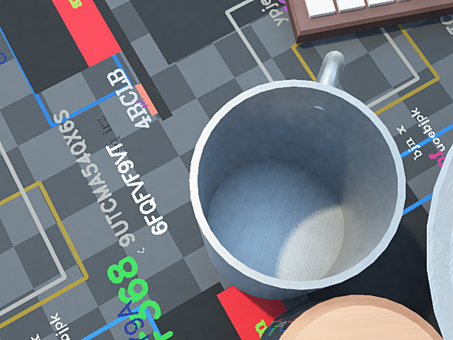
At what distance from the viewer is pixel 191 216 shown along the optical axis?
12.86 inches

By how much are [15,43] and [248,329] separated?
231 mm

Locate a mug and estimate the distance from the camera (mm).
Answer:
(296,186), 327 mm

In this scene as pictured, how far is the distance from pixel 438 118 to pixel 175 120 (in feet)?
0.532

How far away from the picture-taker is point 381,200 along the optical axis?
24.1 cm

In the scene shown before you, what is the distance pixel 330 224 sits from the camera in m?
0.321

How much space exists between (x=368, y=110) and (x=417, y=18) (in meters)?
0.160

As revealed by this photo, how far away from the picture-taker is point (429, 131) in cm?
34.0

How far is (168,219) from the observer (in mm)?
326

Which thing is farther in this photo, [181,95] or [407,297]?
[181,95]

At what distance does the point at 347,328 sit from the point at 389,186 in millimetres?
62

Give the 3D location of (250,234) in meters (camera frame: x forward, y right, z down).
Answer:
(0.320, 0.014, 0.037)

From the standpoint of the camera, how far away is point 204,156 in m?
0.236

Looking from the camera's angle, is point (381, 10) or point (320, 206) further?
point (381, 10)

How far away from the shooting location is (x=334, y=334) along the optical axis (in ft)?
0.667

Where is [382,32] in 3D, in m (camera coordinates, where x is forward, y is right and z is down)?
(0.358, 0.101, -0.089)

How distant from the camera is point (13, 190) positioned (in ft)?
1.087

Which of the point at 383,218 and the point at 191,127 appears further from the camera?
the point at 191,127
